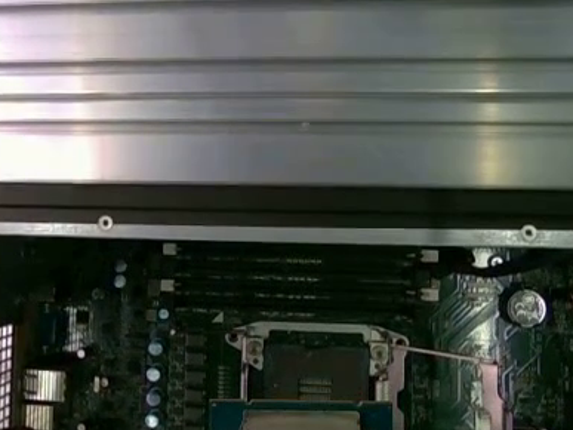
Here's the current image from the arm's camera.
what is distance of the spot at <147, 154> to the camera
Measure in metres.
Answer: 0.365
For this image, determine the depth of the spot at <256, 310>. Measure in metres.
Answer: 0.337
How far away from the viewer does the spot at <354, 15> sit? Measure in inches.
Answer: 14.6
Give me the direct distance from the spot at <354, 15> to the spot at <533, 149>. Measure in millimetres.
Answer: 135
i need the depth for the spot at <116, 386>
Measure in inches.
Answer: 13.2
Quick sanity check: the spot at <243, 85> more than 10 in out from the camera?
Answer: Yes.
